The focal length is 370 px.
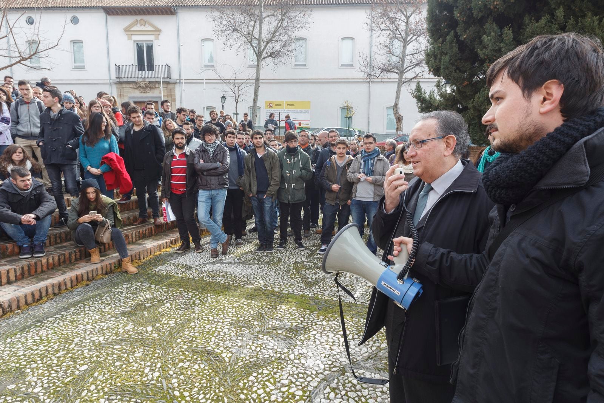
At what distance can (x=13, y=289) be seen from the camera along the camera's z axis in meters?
4.32

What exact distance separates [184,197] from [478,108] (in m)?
5.28

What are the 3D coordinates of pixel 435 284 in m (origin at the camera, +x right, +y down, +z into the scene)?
(0.64, 0.40, 1.77)

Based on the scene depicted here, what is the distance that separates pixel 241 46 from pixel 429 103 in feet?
70.6

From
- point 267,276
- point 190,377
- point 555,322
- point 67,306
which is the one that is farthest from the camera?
point 267,276

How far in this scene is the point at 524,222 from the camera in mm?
1156

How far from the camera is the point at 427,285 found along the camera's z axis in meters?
1.78

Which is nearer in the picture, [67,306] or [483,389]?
[483,389]

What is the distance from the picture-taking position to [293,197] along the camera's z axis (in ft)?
21.3

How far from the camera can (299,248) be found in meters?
6.59

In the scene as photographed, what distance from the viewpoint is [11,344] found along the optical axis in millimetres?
3391

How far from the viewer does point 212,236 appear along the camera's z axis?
6.07 m

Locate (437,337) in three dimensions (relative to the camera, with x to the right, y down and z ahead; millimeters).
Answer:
(622, 622, 1686)

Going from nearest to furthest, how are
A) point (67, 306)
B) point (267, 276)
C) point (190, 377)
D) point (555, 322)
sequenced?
point (555, 322)
point (190, 377)
point (67, 306)
point (267, 276)

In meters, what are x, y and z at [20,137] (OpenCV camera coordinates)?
(-5.20, -1.19, 6.81)

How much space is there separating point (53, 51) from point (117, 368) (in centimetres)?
3180

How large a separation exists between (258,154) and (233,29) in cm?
2053

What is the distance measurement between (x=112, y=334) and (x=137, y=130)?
431cm

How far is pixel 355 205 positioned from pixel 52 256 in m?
4.51

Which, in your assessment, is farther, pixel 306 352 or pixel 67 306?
pixel 67 306

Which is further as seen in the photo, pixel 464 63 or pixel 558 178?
pixel 464 63

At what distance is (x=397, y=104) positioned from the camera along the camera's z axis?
2292cm

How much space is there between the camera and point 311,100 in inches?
1040
